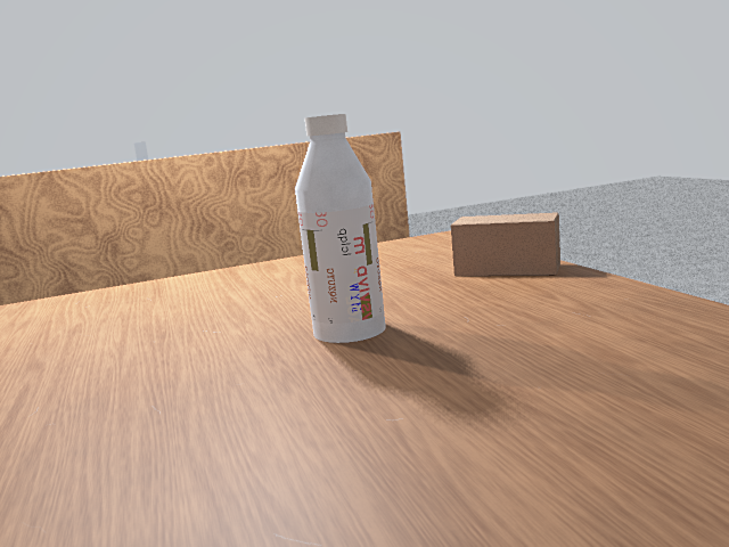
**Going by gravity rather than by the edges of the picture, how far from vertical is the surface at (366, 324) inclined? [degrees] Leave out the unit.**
0

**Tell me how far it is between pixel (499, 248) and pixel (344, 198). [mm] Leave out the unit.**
214

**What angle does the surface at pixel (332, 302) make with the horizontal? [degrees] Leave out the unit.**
90

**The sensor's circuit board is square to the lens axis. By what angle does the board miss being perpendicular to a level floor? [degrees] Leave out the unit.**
13

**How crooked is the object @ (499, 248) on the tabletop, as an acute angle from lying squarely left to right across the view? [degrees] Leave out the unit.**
21

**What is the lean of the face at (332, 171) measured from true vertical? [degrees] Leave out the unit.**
25

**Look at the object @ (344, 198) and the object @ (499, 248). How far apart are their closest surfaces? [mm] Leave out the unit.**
141

